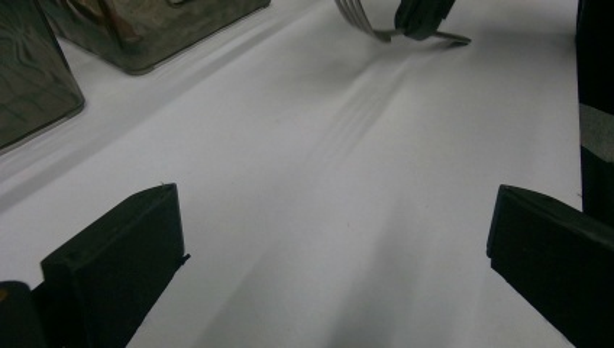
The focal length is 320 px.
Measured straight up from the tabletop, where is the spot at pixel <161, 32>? 2.1 cm
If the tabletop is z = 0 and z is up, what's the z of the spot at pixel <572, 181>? 0.0 cm
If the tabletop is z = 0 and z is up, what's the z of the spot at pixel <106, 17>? 3.6 cm
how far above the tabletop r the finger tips 3.8 cm
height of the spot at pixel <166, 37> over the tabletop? 1.7 cm
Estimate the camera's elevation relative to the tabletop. 12.9 cm
